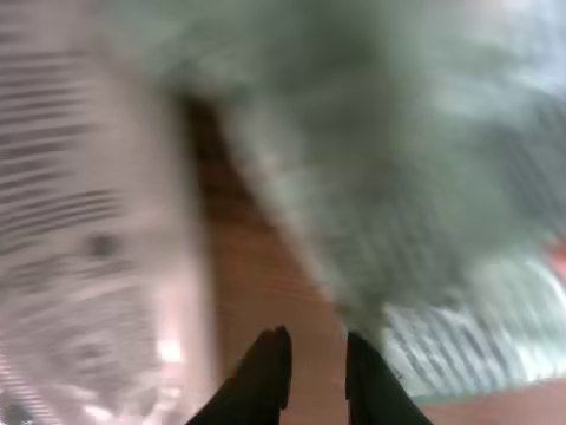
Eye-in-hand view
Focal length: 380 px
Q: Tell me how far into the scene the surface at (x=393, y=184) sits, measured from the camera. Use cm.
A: 10.0cm
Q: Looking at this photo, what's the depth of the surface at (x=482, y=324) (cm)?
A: 11.2cm
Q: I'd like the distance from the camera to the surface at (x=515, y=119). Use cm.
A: 8.3cm
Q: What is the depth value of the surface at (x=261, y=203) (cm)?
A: 11.4cm
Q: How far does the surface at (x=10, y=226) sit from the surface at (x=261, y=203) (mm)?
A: 61mm
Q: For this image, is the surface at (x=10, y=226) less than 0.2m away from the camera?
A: Yes
